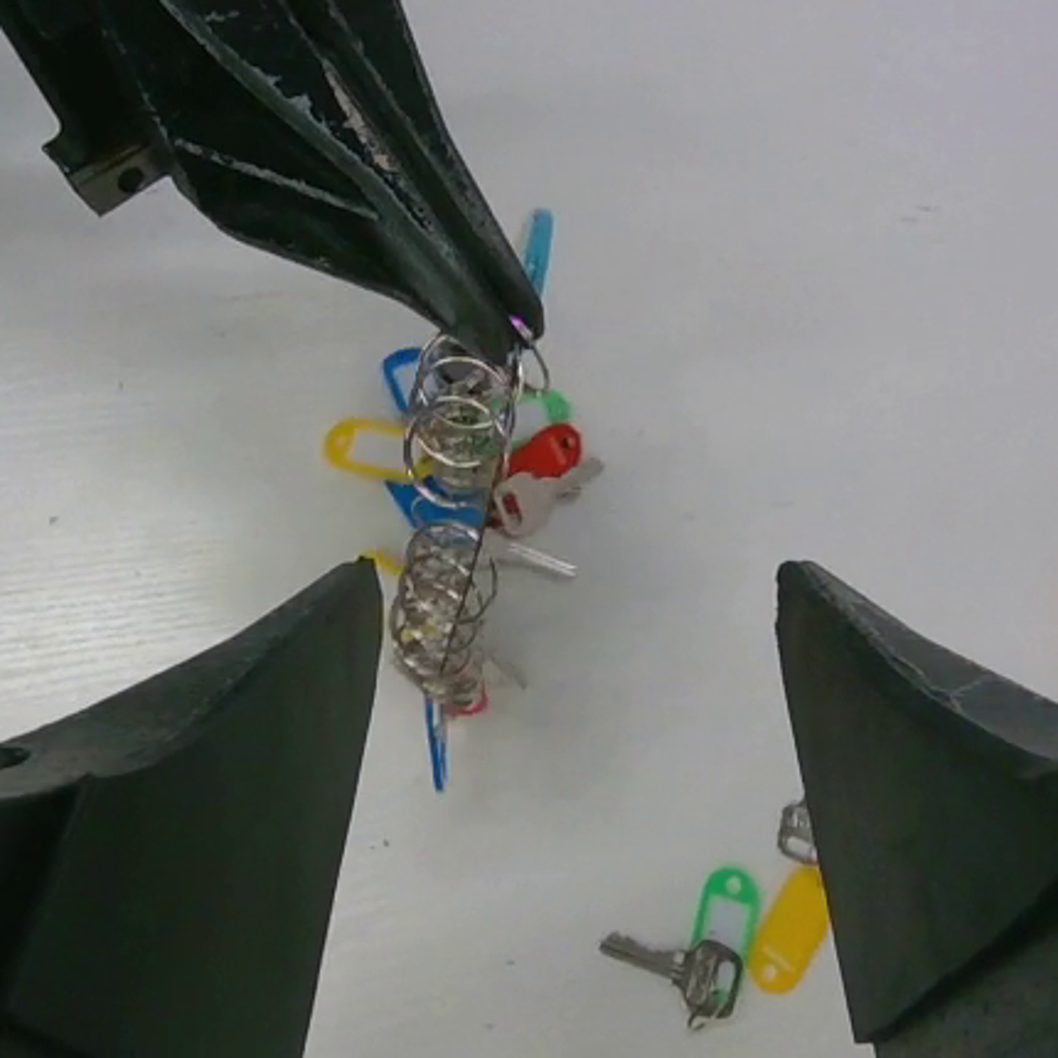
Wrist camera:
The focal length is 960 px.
**If the camera were level and pointing due south, would the yellow-tagged key at (791, 936) be toward the west or east?**
west

**In a horizontally flipped copy of this image, which side of the red-tagged key at (549, 456) would the yellow tag at (340, 441) be on, right or left?**
right

**Measuring horizontal pixel position from the image's left edge, is the red-tagged key at (549, 456) nearer to that edge than the yellow tag at (340, 441)?**
no

**If you convert top-origin pixel y to y-up coordinates using y' = height - y, which has the smaller y', the yellow-tagged key at (791, 936) or the yellow tag at (340, 441)?**
the yellow-tagged key

